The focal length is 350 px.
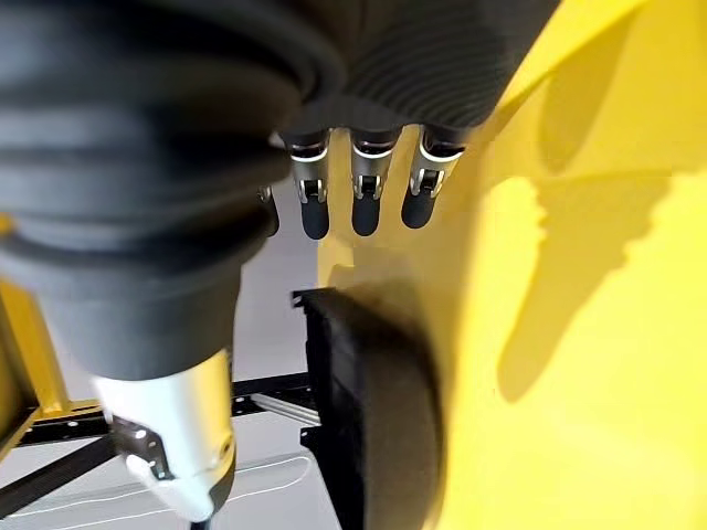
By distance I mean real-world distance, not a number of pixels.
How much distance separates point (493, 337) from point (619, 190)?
69 millimetres

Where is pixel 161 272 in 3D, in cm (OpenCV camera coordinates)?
(-2.6, -0.1, 5.1)

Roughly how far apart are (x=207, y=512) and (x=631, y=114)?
149 millimetres

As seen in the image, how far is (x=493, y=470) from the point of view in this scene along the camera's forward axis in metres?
0.15

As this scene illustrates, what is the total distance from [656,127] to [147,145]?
0.11 meters

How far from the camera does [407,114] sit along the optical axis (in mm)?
80

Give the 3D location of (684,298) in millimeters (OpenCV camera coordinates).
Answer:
(84, 4, 84)

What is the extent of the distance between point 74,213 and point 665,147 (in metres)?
0.12

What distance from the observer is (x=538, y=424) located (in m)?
0.13

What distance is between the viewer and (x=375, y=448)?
16.5 cm

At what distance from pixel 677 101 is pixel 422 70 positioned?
0.07 m

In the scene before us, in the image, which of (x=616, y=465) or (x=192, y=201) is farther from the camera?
(x=616, y=465)

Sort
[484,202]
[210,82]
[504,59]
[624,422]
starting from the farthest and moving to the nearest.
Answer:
[484,202], [624,422], [504,59], [210,82]

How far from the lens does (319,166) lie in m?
0.14

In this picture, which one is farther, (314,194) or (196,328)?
(314,194)

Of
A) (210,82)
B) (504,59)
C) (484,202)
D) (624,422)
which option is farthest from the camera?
(484,202)

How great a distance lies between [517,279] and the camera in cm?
13.3

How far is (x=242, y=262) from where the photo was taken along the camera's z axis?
0.199 ft

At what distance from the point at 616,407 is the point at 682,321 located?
33 mm

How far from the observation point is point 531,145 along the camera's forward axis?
0.396 ft

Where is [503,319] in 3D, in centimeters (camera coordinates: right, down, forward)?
(6.6, 1.5, 13.9)

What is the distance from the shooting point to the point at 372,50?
0.06 m

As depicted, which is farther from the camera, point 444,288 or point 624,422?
point 444,288
